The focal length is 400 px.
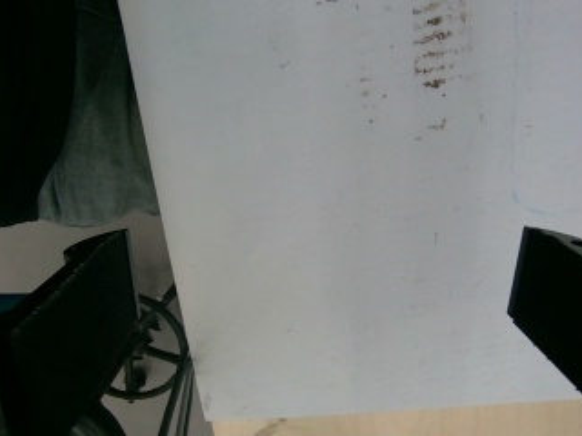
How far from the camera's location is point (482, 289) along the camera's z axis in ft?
1.19

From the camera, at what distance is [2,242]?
112.5cm

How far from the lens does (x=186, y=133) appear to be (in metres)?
0.33

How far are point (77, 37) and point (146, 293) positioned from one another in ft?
2.85

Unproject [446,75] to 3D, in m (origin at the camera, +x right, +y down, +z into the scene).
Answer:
(0.121, -0.111, 0.311)

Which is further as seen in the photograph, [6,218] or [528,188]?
[6,218]

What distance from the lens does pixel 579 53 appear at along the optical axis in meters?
0.30

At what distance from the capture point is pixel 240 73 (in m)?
0.31

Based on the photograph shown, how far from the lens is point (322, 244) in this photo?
1.157 ft

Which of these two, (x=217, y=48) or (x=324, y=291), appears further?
(x=324, y=291)

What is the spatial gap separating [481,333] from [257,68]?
1.026 ft

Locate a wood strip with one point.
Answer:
(404, 426)

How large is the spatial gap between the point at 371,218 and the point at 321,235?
1.82 inches

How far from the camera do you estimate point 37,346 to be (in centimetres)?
6.0

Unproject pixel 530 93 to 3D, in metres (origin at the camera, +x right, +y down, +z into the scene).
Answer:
(0.188, -0.098, 0.314)

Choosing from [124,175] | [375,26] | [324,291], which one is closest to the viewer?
[375,26]

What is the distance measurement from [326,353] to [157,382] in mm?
1010

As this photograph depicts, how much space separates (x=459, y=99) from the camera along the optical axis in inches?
12.43
